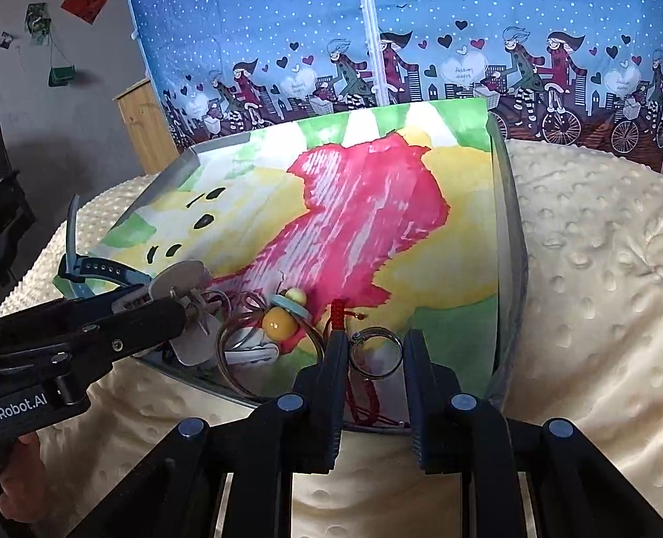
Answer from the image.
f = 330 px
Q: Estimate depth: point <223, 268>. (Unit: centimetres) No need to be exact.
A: 23 cm
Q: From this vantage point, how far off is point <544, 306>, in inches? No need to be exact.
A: 5 in
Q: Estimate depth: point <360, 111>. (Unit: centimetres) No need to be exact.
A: 27 cm
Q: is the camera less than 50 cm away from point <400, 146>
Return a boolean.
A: true
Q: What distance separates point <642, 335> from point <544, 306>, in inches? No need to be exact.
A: 2 in
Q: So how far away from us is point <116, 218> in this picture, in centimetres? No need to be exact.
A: 38 cm
